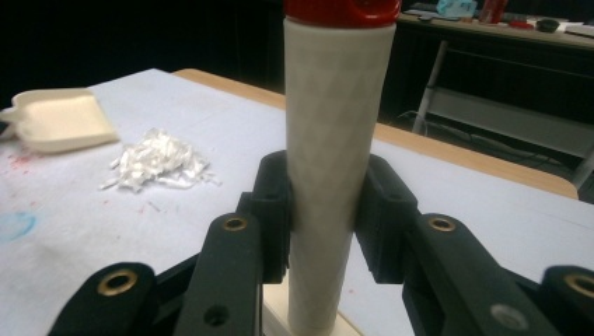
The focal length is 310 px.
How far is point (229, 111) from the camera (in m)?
0.520
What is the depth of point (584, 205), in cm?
36.3
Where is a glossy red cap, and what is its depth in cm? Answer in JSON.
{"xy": [345, 17], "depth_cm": 5.7}
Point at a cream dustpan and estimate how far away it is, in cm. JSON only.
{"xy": [58, 121], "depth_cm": 46.2}
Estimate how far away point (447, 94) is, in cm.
155.7
